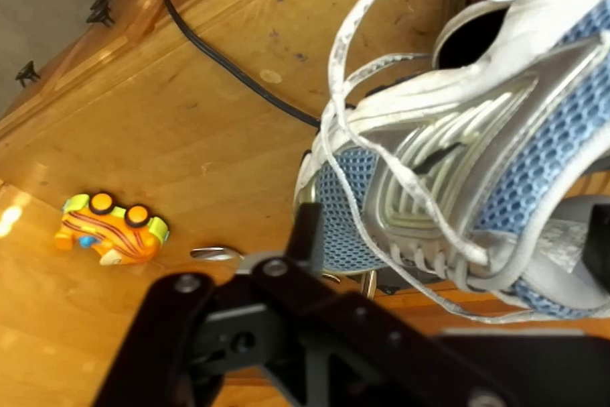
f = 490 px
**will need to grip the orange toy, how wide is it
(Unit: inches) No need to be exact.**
Approximately 3 in.

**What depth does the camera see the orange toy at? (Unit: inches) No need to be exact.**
That's 23 in.

